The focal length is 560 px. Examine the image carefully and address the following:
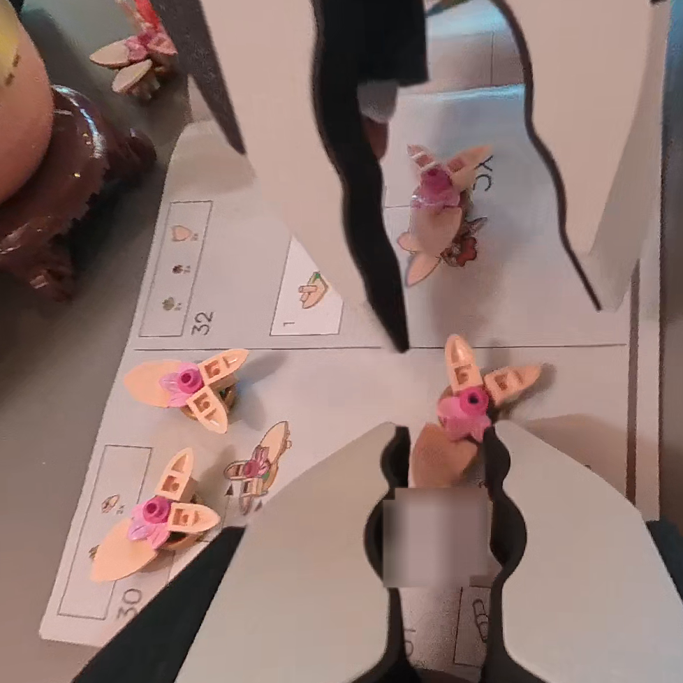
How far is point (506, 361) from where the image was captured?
0.160m

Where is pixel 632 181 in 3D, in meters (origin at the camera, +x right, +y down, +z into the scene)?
(0.058, -0.030, 0.110)

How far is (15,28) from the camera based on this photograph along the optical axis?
21.6 centimetres

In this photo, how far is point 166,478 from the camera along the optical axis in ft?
0.558

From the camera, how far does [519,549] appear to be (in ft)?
0.273

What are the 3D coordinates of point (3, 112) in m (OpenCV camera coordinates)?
(-0.094, -0.061, 0.208)

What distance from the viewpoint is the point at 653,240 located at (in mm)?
160

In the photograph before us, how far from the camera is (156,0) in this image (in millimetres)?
141

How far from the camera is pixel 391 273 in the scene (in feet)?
0.489

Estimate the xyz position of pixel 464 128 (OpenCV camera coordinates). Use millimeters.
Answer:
(45, -69, 209)

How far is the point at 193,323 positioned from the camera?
0.213 m

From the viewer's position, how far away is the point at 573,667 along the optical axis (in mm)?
58
